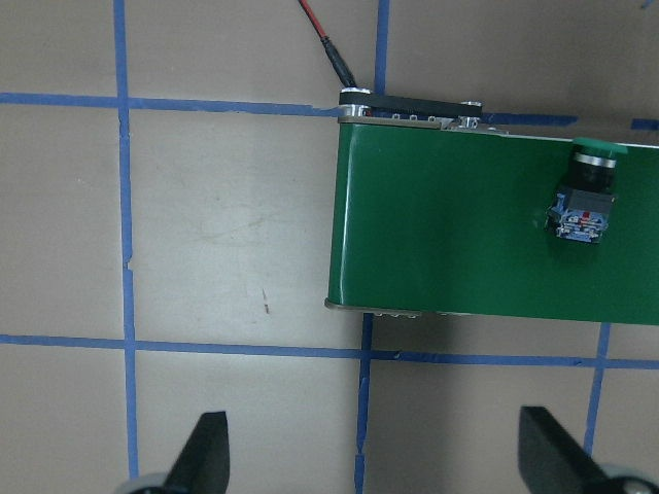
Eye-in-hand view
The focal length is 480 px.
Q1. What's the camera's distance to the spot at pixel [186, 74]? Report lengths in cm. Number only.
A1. 43.9

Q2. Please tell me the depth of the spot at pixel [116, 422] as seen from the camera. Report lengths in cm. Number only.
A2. 50.1

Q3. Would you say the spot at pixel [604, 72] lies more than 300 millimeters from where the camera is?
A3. yes

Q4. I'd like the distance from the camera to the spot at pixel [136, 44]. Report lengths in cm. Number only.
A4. 43.5

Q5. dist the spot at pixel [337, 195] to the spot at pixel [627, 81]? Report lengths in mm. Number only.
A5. 295

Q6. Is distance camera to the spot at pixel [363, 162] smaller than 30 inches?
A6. yes

